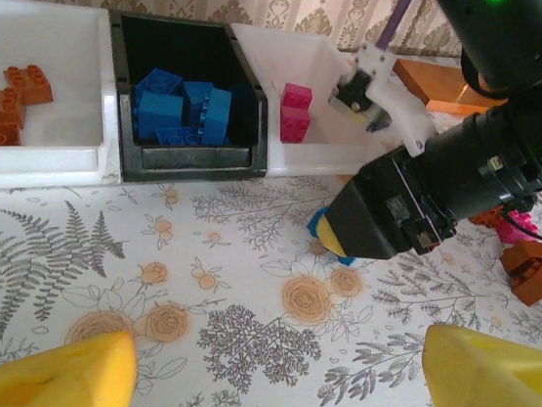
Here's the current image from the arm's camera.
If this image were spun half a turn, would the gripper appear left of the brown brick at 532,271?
No.
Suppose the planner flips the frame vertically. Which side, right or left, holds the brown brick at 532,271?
Right.
